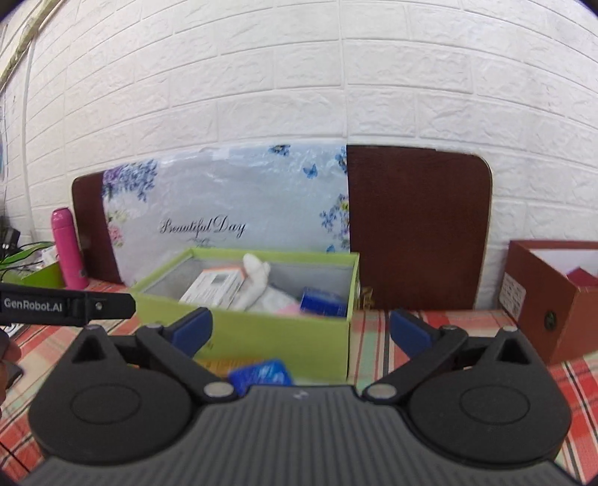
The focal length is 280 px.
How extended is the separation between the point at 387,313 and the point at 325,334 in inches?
6.97

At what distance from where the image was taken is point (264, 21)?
1.086 ft

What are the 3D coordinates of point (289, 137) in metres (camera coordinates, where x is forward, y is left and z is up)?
(0.384, 0.015, 0.152)

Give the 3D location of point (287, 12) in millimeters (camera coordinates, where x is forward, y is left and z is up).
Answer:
(320, 19, 353)

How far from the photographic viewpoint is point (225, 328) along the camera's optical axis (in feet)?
0.904

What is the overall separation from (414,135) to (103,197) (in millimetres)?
579

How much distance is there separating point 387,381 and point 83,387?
7.5 centimetres

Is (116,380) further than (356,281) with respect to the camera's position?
No

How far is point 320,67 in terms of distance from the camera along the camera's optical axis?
13.47 inches

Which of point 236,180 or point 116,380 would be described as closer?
point 116,380

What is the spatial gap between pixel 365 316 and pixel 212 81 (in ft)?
1.429

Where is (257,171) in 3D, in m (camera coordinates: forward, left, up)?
(0.385, 0.060, 0.100)

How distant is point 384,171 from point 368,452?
352mm

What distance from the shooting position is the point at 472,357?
2.91 inches

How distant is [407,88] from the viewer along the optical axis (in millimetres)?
325

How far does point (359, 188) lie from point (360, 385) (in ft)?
0.806

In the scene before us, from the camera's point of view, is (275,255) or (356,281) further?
(275,255)

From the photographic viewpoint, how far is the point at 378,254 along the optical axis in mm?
382

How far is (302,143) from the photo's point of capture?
14.96 inches

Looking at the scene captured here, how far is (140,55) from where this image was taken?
0.384 metres

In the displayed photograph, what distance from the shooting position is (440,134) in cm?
33.5
